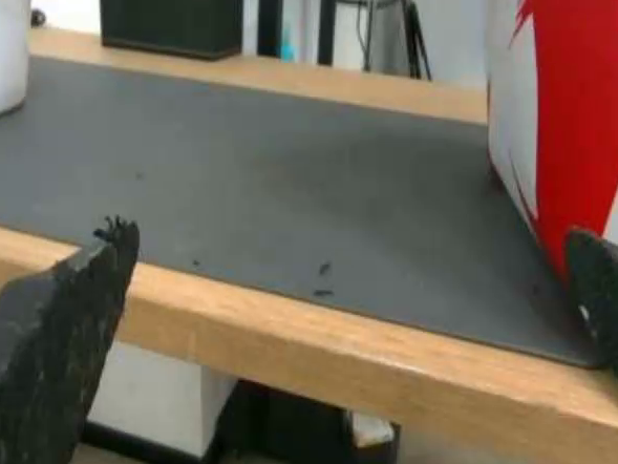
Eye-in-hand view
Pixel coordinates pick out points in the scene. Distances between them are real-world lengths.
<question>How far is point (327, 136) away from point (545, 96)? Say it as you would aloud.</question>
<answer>Twenty-seven centimetres.</answer>
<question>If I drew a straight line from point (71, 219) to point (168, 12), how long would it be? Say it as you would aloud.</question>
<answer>Fifty-five centimetres.</answer>
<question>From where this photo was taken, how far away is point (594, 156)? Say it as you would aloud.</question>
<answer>Twenty-three centimetres.</answer>
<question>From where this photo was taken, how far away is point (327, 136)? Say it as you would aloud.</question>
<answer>Fifty-two centimetres.</answer>
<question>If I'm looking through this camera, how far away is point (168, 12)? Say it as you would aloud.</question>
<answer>Eighty-one centimetres.</answer>
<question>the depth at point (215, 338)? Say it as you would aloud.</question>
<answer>Twenty-eight centimetres.</answer>
